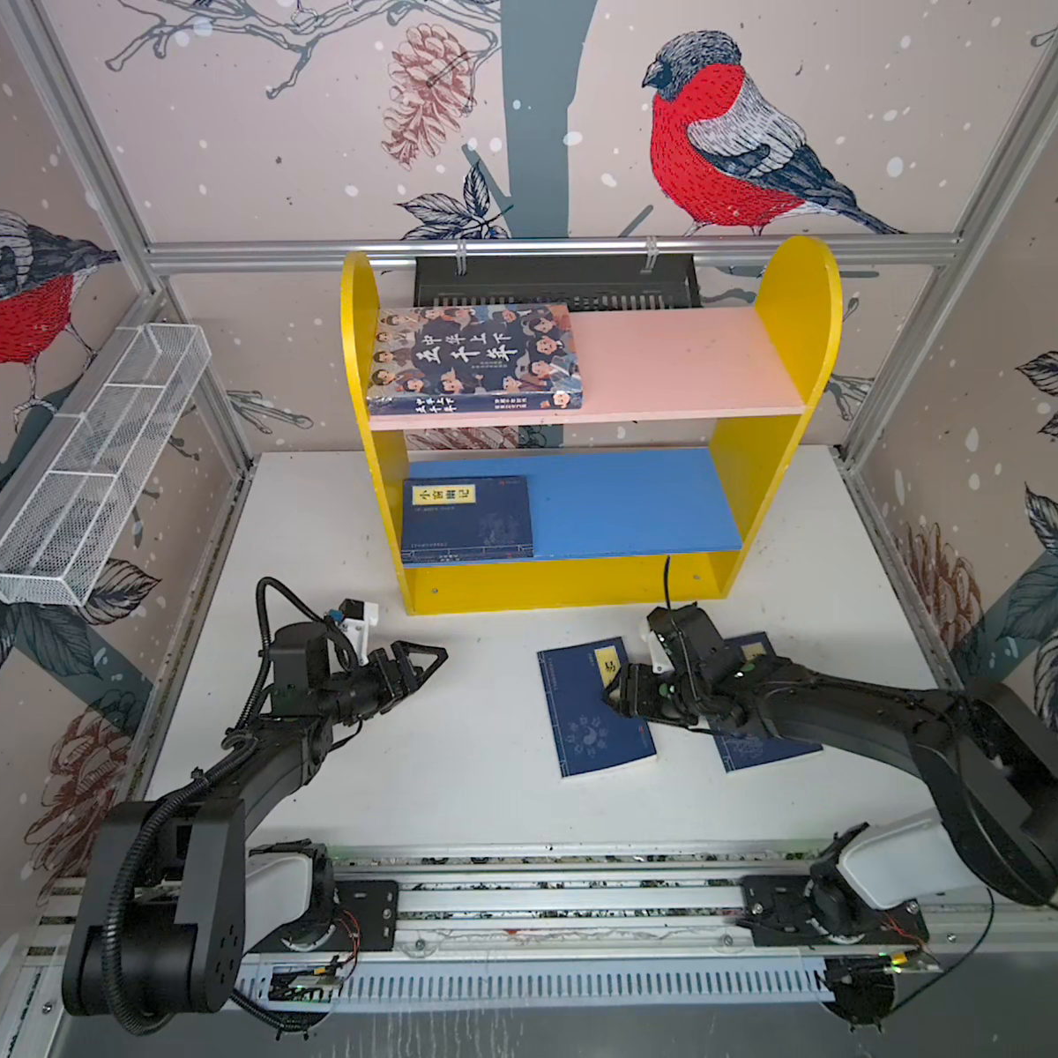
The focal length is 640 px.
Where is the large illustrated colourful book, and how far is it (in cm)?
(429, 358), 73.1 cm
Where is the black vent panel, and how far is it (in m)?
(670, 281), 0.929 m
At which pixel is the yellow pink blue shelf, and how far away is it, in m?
(611, 527), 0.923 m
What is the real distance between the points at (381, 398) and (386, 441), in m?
0.054
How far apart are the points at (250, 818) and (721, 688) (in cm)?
46.2
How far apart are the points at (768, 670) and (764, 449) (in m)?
0.265
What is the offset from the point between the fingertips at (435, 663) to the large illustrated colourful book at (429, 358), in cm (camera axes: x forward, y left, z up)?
-13.4, -1.0, 38.0
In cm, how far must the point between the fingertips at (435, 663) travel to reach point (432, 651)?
4.5
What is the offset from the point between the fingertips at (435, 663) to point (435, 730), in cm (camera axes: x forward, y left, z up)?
2.2, 0.3, -9.8
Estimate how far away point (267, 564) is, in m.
1.075
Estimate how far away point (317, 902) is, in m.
0.665
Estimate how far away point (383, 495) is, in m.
0.791
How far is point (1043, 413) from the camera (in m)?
0.797
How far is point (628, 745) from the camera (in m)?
0.843
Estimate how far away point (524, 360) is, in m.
0.729
